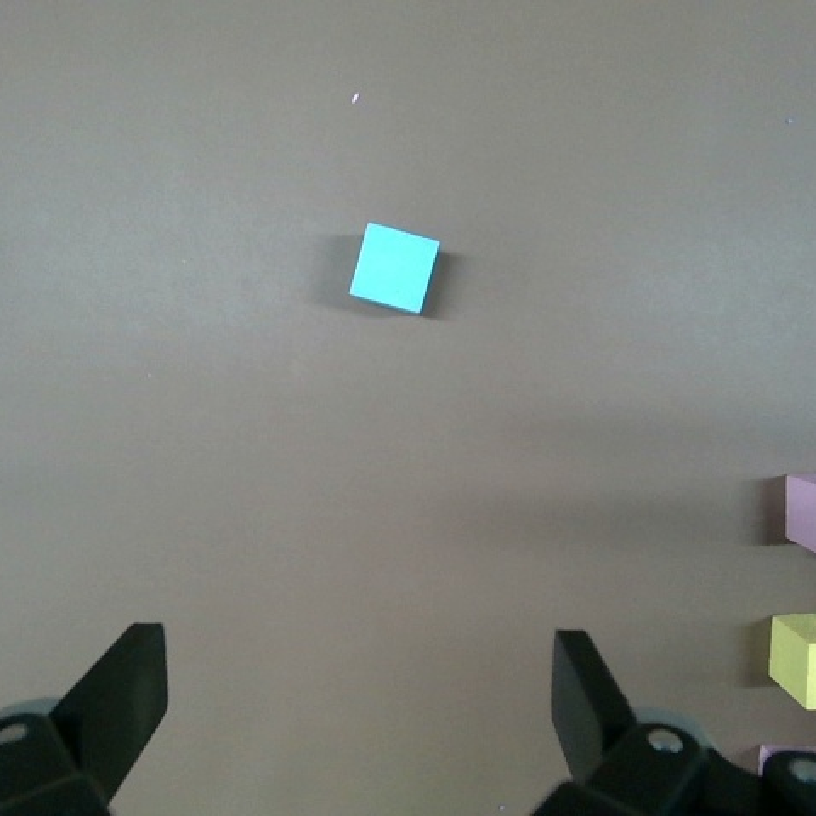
sideways and vertical correction to aim the gripper at the teal-blue block at <393, 271>? Answer: 0.1 inches right and 5.7 inches up
What's the z-distance of the teal-blue block at <393, 271> from the camera? Answer: around 20.8 inches
